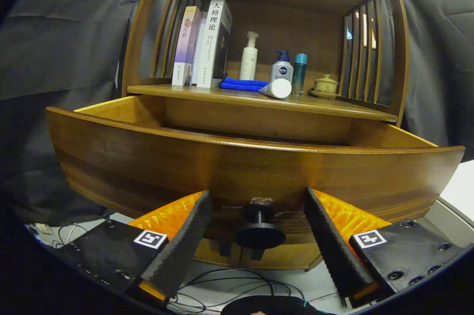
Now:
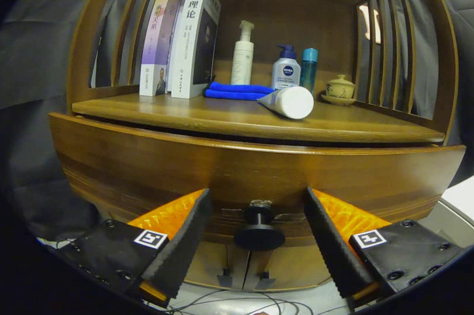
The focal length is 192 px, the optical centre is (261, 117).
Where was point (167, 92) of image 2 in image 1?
[192, 84]
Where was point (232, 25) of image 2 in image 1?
[241, 35]
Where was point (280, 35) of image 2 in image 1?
[278, 42]
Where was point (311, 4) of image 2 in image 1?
[306, 16]
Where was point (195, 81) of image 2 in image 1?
[214, 77]
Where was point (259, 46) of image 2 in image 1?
[262, 51]
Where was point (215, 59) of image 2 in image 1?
[228, 60]
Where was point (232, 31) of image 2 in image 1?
[241, 39]
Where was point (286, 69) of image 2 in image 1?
[282, 69]
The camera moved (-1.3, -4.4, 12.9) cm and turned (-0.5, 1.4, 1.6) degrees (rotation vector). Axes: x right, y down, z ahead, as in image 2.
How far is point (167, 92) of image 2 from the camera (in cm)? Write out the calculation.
Same point in image 1: (192, 84)
Lens distortion: too large to triangulate
Estimated depth: about 34.0 cm
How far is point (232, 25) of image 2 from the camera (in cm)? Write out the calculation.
Same point in image 1: (241, 35)
Lens distortion: too large to triangulate
Estimated depth: about 47.1 cm
